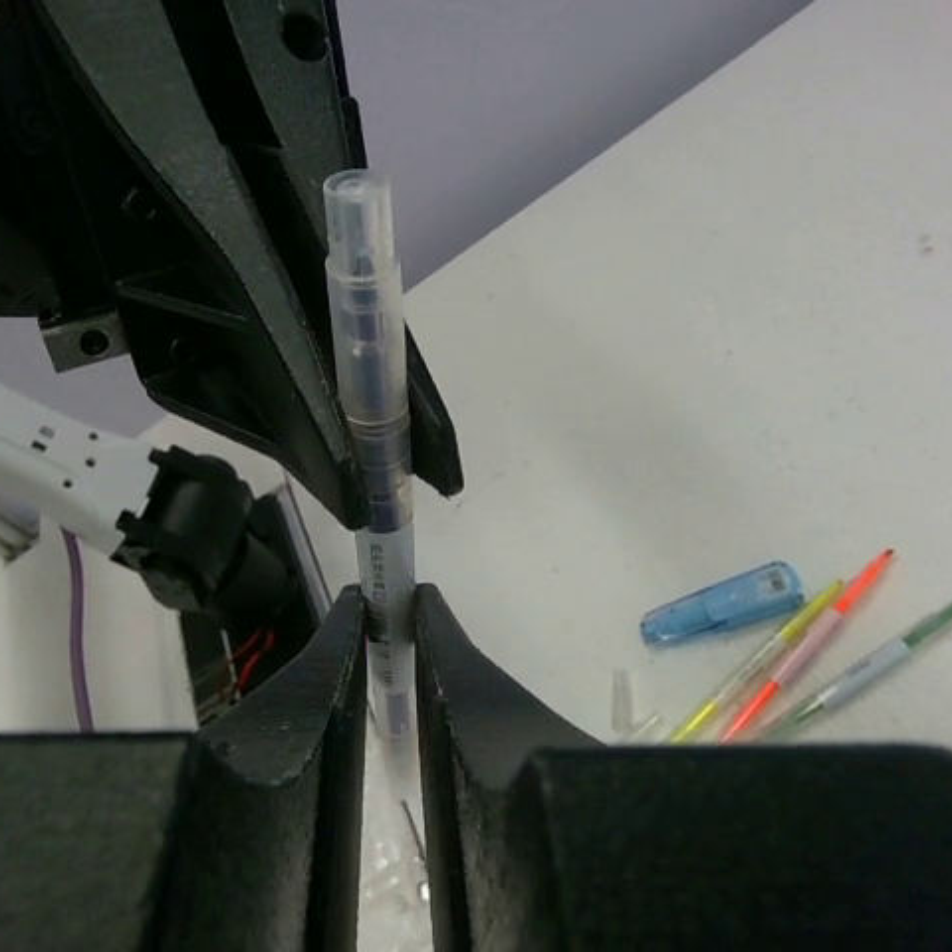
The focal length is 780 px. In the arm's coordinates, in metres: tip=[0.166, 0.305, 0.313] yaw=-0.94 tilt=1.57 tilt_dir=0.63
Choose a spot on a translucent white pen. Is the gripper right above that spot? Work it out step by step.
Translucent white pen: pixel (365, 278)
Where the gripper would land: (393, 581)
Gap right in the image: about 0.031 m (measured in the arm's xy plane; from this camera angle, the point appears left of the landing spot)
Gap up in the image: about -0.004 m
Image right, in the arm's axes = (cos(yaw), sin(yaw)) = (cos(-0.94), sin(-0.94)) = (0.590, -0.808)
Image up, in the arm's axes = (-sin(yaw), cos(yaw)) = (0.808, 0.590)
Move = gap right * image right + gap up * image up = 0.031 * (0.590, -0.808) + (-0.004) * (0.808, 0.590) = (0.015, -0.027) m
Goal = tip + move = (0.166, 0.305) + (0.015, -0.027) = (0.181, 0.278) m
Distance to move = sqrt(0.015^2 + (-0.027)^2) = 0.031 m
Lined up (within 0.02 m)? 0.031 >= 0.02, so no
